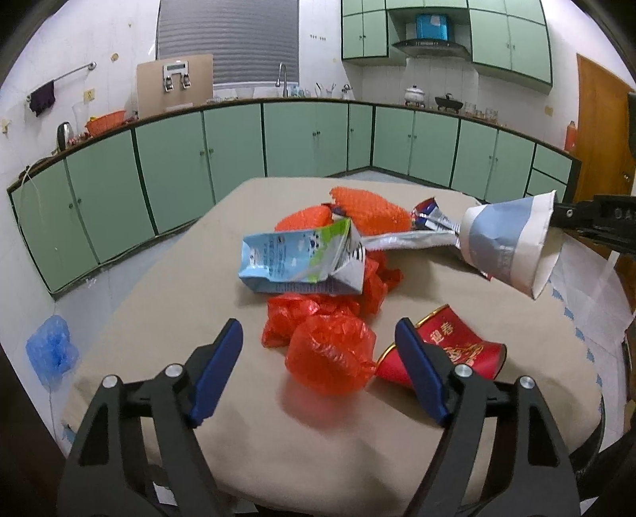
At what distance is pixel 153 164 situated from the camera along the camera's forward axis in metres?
1.08

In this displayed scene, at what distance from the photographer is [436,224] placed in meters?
0.29

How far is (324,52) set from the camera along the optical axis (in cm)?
201.6

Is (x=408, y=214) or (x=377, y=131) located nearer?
(x=408, y=214)

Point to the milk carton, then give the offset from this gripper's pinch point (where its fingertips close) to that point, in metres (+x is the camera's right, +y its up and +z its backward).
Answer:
[302, 261], offset (-0.014, 0.035, -0.073)

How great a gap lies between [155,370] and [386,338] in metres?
0.20

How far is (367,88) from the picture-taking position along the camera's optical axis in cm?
258.3

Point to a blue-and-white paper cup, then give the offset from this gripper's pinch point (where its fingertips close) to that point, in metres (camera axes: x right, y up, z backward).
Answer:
(509, 243), offset (0.120, 0.046, 0.011)

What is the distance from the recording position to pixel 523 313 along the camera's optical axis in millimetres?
203

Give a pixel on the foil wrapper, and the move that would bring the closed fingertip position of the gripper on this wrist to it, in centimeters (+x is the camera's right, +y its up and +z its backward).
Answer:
(413, 239), offset (9.0, 5.5, -8.9)

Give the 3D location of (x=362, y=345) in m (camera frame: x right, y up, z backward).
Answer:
(0.027, -0.054, -0.147)

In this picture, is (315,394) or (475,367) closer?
(475,367)

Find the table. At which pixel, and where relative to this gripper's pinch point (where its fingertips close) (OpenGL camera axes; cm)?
[159,358], offset (-14.1, -5.2, -3.9)

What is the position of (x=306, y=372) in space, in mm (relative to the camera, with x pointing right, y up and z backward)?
(-8, -65, -132)

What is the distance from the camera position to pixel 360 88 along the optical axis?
8.563 feet

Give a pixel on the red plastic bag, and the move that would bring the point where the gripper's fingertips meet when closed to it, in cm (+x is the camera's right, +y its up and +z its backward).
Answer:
[330, 354], offset (0.6, -1.7, 0.2)

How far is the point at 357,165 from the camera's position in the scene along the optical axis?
2.42 metres

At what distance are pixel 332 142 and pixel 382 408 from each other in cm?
220.3

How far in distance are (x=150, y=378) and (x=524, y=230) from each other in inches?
11.74

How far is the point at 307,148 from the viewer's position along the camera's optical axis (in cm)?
184.8

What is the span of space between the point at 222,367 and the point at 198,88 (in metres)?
1.82

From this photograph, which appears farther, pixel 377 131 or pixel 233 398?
pixel 377 131
